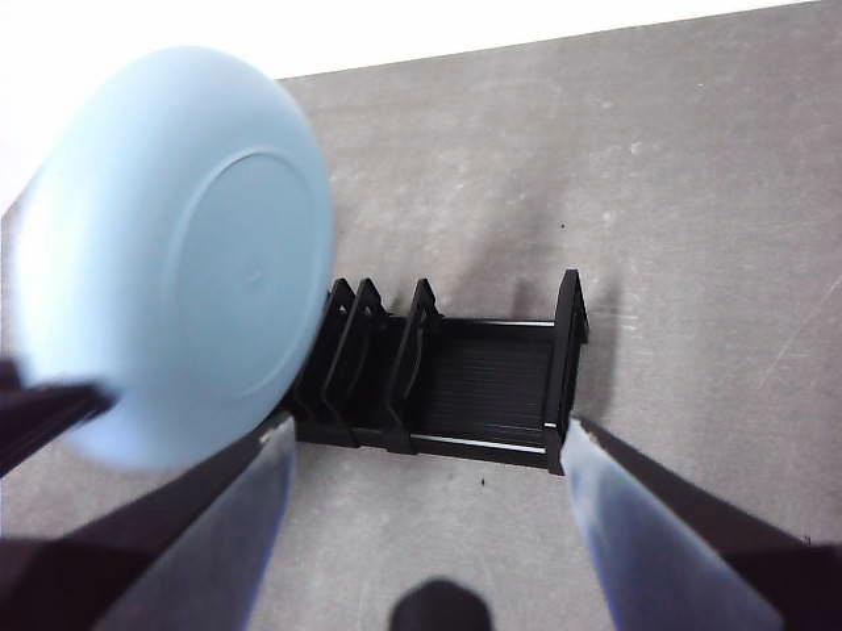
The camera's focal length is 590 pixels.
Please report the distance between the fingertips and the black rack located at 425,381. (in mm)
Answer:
337 millimetres
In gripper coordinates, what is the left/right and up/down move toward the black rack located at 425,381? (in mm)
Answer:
left 4 millimetres / down 148 millimetres
